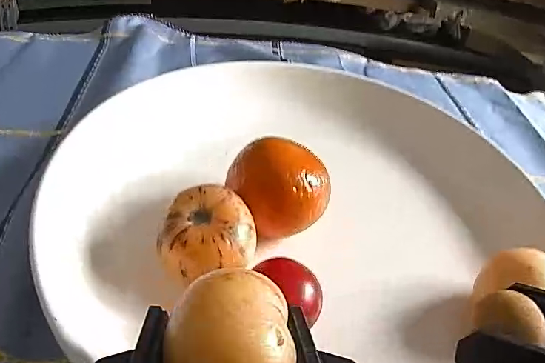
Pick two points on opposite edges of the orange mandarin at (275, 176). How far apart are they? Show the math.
Physical size ≈ 4.4 cm
Endpoints: (253, 141), (308, 227)
Size in pixels = √((308 - 253)² + (227 - 141)²) = 102 px
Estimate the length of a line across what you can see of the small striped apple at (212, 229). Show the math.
Physical size ≈ 4.0 cm
Endpoints: (156, 249), (252, 216)
Size in pixels = √((252 - 156)² + (249 - 216)²) = 102 px
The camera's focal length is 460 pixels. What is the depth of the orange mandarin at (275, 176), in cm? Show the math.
Distance from the camera = focal length · physical size / size in pixels = 460 · 4.4 / 102 = 19.8 cm
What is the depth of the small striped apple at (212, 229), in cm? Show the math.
Distance from the camera = focal length · physical size / size in pixels = 460 · 4.0 / 102 = 18.0 cm
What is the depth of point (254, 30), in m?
1.243
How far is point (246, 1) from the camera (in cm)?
120.3
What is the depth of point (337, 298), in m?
0.189
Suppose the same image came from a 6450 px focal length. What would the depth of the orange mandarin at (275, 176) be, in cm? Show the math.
Distance from the camera = focal length · physical size / size in pixels = 6450 · 4.4 / 102 = 278.2 cm
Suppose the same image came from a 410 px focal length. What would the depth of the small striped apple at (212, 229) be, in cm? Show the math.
Distance from the camera = focal length · physical size / size in pixels = 410 · 4.0 / 102 = 16.1 cm
